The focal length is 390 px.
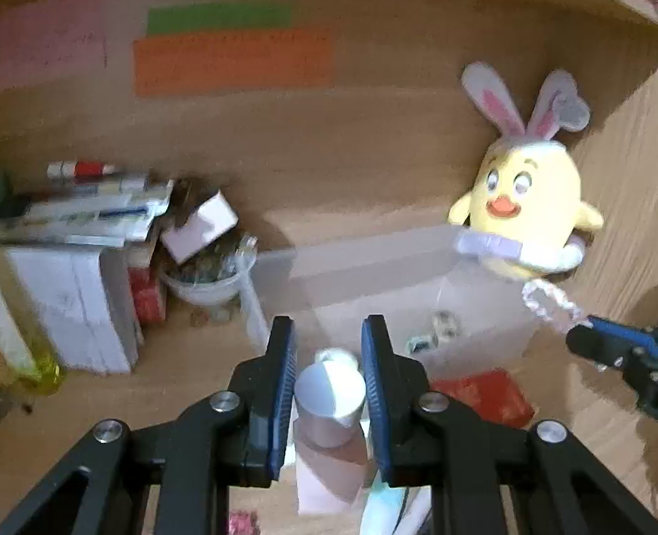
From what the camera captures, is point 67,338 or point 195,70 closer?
point 67,338

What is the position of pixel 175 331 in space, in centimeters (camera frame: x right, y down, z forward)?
(-15.8, 6.8, 37.6)

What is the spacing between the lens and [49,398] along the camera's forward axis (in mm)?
280

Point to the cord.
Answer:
[551, 302]

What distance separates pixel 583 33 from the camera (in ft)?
1.16

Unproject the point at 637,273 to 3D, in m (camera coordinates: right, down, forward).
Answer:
(0.373, 0.017, 0.363)

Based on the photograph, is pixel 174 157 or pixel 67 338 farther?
pixel 174 157

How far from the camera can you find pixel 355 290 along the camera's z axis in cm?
43.1

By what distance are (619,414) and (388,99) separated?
17.00 inches

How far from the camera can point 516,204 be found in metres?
0.41

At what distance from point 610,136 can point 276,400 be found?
49.1cm

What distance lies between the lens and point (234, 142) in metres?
0.39

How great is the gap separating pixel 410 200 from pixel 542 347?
0.837 ft

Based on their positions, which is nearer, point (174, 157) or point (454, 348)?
point (454, 348)

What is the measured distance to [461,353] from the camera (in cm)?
29.5

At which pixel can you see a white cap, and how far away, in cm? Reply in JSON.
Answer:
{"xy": [331, 393], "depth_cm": 10.7}

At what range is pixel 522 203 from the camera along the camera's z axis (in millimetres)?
401

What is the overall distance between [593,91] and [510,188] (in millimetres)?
183

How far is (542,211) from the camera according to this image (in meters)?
0.39
